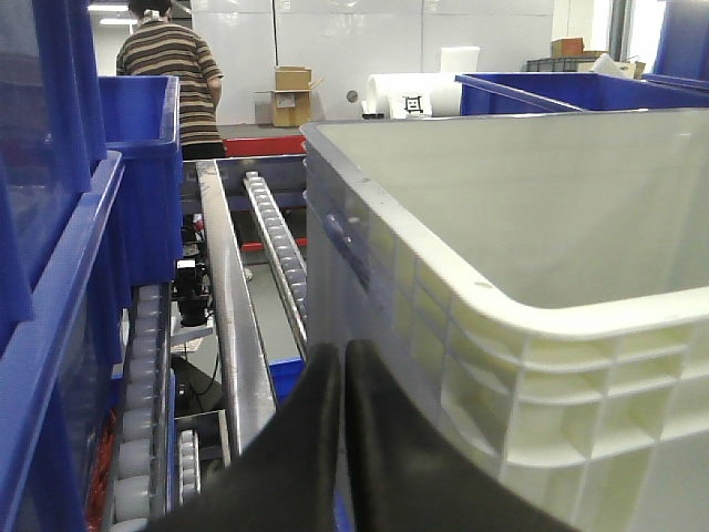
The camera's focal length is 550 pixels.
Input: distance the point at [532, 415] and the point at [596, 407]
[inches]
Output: 0.8 in
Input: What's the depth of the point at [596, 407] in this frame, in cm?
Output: 16.6 cm
